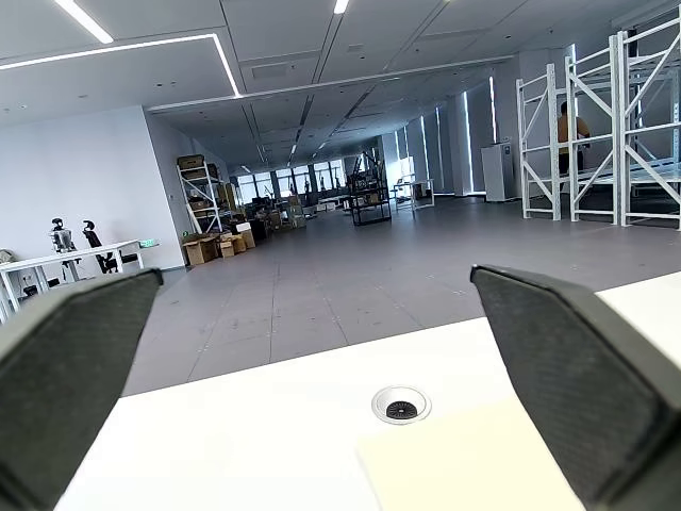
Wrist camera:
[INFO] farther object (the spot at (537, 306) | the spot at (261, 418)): The spot at (261, 418)
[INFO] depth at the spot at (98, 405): 69 mm
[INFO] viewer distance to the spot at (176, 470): 293 mm
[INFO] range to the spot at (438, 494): 239 mm
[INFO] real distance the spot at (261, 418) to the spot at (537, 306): 342 mm
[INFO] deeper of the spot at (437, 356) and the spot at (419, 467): The spot at (437, 356)
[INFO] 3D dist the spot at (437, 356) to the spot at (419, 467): 182 mm
